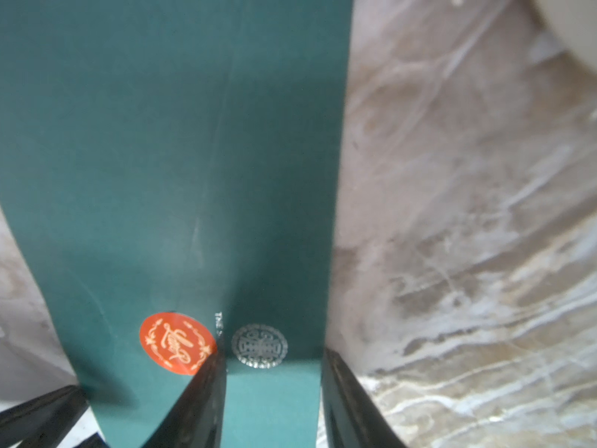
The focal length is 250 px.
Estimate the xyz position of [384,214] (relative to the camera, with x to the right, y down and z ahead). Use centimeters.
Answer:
(2.3, -0.3, 7.3)

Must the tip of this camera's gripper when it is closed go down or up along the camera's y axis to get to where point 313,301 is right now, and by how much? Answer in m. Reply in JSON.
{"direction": "up", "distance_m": 0.026}

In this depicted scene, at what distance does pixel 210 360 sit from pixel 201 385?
0.45 inches

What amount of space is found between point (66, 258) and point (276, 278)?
2.96 inches

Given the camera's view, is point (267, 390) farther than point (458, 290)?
Yes

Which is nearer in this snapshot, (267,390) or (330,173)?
(330,173)

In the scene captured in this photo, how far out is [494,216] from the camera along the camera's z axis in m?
0.072

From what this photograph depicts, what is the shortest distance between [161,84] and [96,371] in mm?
118

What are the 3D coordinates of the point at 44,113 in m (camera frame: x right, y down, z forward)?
(-0.070, -0.029, 0.063)

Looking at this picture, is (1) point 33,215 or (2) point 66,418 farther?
(2) point 66,418

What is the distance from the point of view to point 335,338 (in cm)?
9.2

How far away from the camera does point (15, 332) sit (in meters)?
0.097

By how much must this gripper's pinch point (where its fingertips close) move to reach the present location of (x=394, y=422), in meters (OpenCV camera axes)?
(0.048, 0.026, 0.014)

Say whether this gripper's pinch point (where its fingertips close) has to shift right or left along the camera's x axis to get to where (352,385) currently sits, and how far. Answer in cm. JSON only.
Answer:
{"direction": "right", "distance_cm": 2.5}

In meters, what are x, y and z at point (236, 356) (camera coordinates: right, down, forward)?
(-0.025, 0.049, 0.097)

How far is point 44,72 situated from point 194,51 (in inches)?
1.62

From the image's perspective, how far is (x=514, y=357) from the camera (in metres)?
0.092

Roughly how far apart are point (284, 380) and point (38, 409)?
0.331 ft

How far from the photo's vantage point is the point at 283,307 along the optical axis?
0.286ft

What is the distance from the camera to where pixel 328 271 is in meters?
0.081

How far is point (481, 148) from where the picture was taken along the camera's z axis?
0.215 feet

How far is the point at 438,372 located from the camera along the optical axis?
9.6 cm

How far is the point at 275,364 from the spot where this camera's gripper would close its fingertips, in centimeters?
0.3

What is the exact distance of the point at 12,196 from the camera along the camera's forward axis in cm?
7.2

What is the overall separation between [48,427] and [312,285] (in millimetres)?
127
